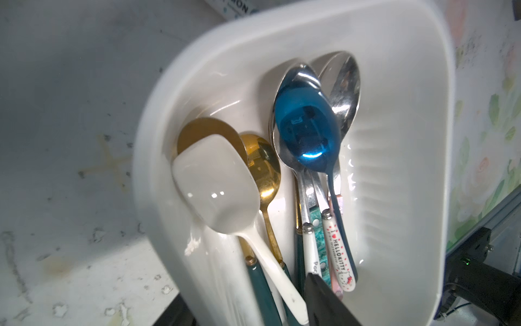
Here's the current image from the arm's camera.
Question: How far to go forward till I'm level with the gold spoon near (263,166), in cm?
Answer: approximately 4.7 cm

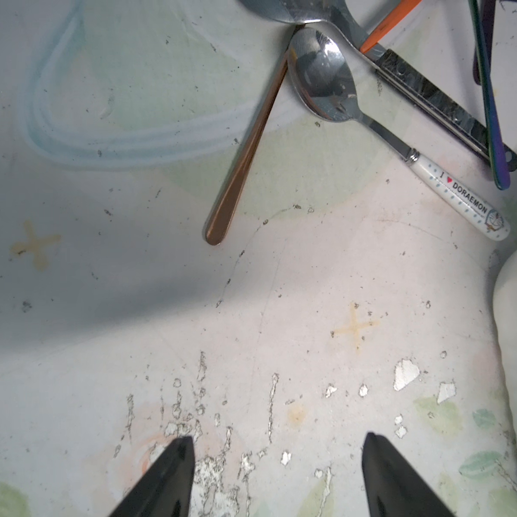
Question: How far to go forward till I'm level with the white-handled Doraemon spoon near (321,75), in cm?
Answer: approximately 13.3 cm

